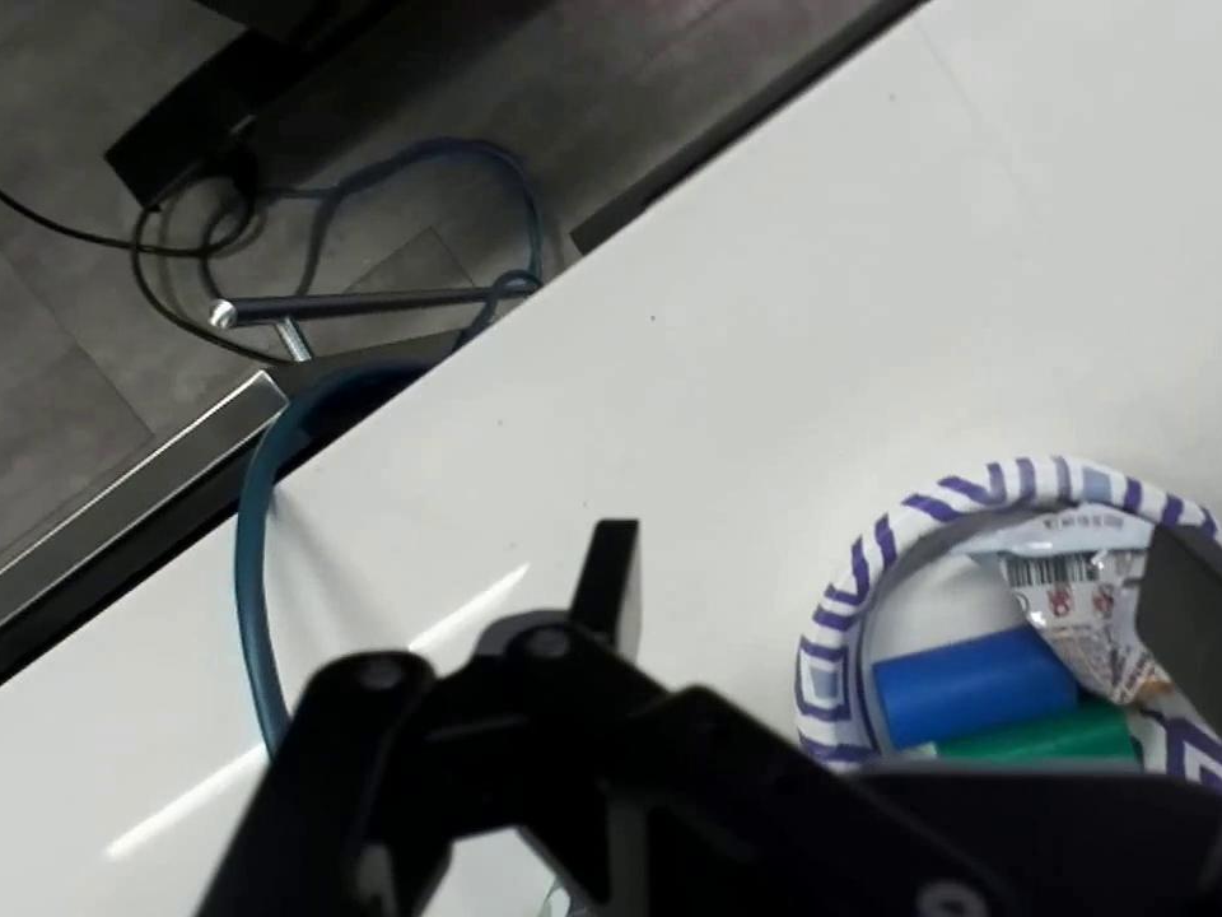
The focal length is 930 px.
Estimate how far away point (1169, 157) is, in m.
0.296
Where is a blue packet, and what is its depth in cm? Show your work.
Pixel: (973, 687)
Opposite edges: (880, 708), (1062, 664)
Span in pixels = sqrt((1062 - 880)^2 + (708 - 664)^2) = 187 px
True span: about 6.0 cm
Depth = focal length * true span / span in pixels = 930 * 6.0 / 187 = 29.8 cm
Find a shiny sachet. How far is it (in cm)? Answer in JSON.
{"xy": [1076, 610], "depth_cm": 28.5}
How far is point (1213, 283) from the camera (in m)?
0.303
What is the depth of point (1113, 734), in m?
0.305
